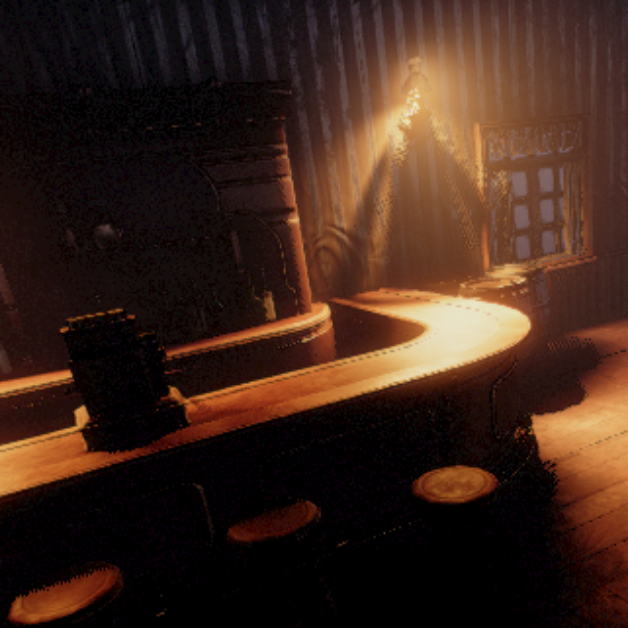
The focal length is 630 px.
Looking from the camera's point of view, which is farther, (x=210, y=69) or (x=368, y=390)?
(x=210, y=69)

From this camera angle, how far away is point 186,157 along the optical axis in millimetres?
5329

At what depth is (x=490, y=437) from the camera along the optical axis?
3.83 meters

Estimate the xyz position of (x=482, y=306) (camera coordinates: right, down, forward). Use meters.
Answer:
(1.36, -0.04, 4.97)

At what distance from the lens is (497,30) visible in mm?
6724

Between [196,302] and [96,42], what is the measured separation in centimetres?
208

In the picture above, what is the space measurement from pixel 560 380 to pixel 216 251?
3.45 metres

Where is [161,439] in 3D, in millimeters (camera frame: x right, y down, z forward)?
(-725, 623, 3065)

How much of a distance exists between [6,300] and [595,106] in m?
6.39

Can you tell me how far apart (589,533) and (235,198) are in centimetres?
381

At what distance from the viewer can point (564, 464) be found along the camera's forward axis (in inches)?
162

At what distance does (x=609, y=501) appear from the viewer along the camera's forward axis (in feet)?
11.7

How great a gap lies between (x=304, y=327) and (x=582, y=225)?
13.1ft

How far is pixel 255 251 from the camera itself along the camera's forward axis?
5988 millimetres

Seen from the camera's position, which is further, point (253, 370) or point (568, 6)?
point (568, 6)

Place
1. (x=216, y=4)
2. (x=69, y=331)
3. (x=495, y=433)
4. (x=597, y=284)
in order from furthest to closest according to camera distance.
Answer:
(x=597, y=284), (x=216, y=4), (x=495, y=433), (x=69, y=331)

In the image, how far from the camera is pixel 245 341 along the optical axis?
5.23 m

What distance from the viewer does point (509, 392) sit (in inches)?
157

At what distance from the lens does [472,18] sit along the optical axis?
21.7ft

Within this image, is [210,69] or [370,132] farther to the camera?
[370,132]

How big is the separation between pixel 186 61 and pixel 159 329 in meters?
2.22

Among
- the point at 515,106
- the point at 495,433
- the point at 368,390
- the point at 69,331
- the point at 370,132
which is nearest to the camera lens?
the point at 69,331

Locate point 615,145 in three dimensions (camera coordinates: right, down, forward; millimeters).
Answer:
(3615, -1966, 7493)
